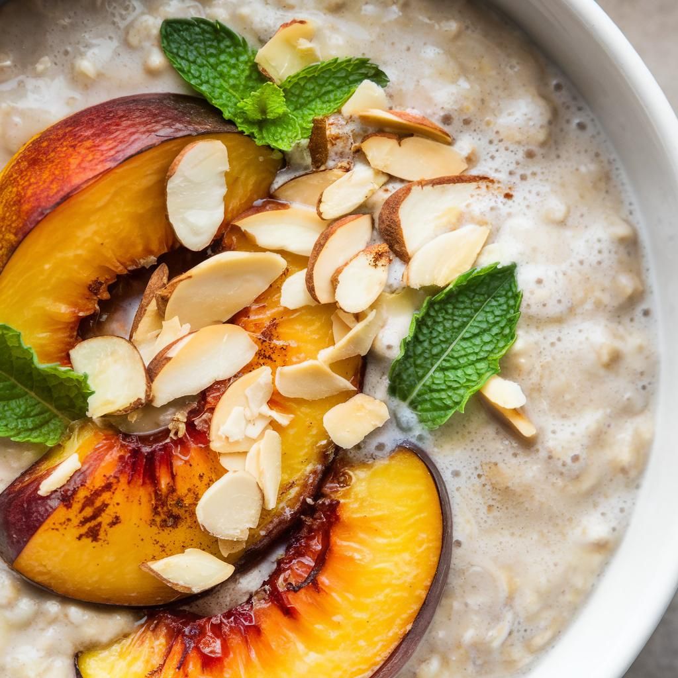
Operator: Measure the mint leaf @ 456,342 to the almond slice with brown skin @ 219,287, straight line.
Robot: ~4.7 cm
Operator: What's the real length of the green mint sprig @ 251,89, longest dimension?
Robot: ~4.4 cm
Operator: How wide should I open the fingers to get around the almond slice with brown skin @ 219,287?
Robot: ~1.2 cm
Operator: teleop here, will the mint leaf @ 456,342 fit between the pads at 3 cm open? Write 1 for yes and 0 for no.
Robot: 1
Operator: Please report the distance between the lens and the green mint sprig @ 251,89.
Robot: ~23.5 cm
